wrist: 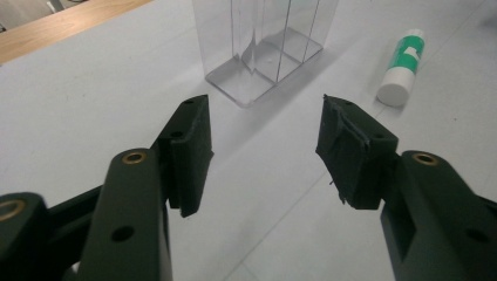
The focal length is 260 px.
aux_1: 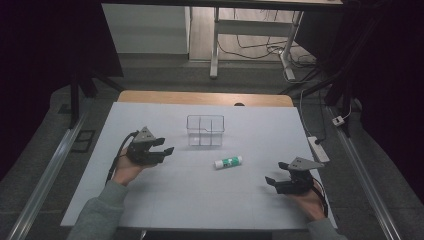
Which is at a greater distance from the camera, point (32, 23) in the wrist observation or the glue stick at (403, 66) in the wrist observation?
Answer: point (32, 23) in the wrist observation
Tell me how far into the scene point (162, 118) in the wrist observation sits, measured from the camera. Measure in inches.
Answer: 8.7 inches
